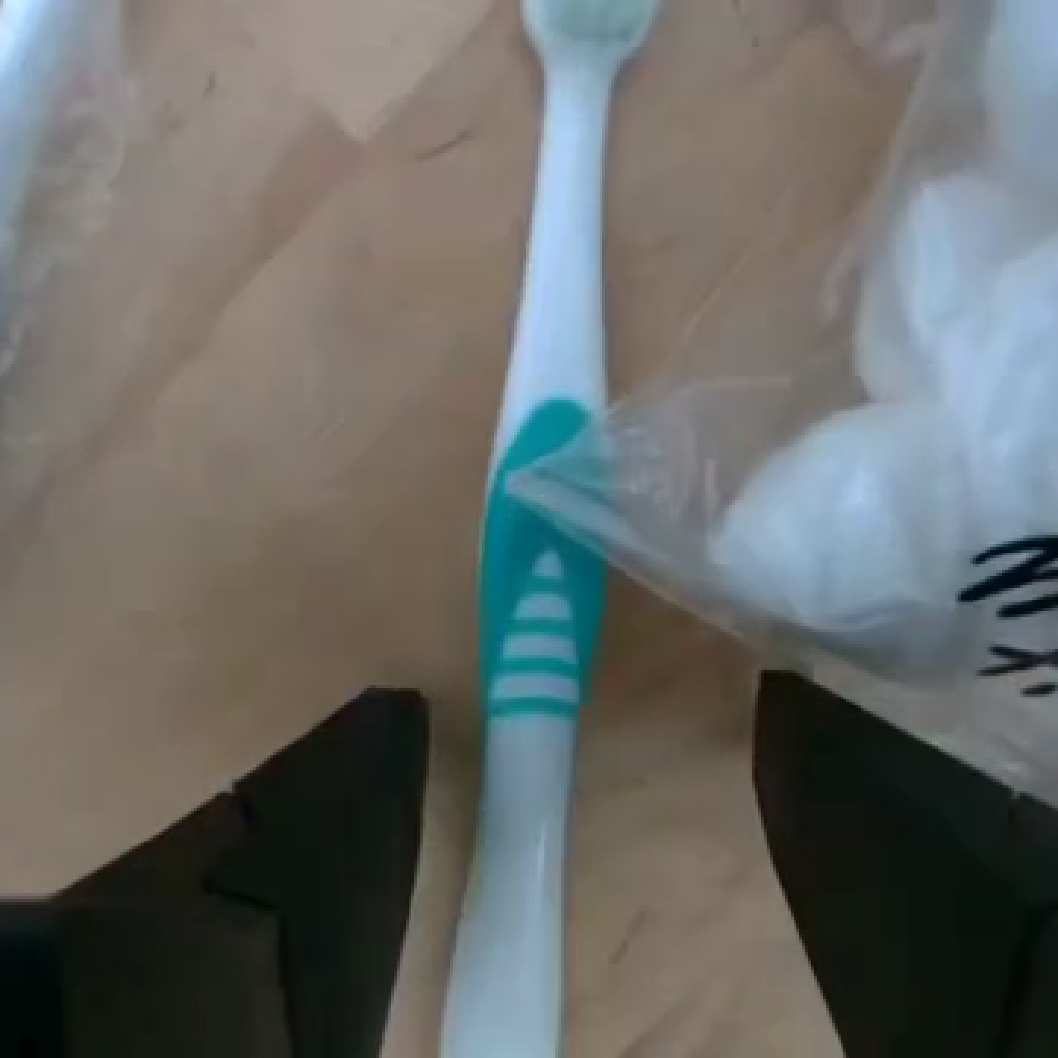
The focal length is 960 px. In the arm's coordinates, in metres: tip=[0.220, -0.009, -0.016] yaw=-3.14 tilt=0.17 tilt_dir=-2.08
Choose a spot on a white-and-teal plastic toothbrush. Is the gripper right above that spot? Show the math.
White-and-teal plastic toothbrush: pixel (542, 592)
Going straight down, the gripper lands at: (580, 704)
Error right in the picture ≈ -0.005 m
Error up in the picture ≈ 0.015 m
Picture right, in the arm's axes = (cos(yaw), sin(yaw)) = (cos(-3.14), sin(-3.14)) = (-1.000, -0.002)
Picture up, in the arm's axes = (-sin(yaw), cos(yaw)) = (0.002, -1.000)
Move = error right × picture right + error up × picture up = -0.005 × (-1.000, -0.002) + 0.015 × (0.002, -1.000) = (0.005, -0.015) m
New position = tip + move = (0.220, -0.009) + (0.005, -0.015) = (0.225, -0.024) m
Length of the move = √(0.005² + (-0.015)²) = 0.016 m
Lined up (within 0.02 m)? 0.016 < 0.02, so yes
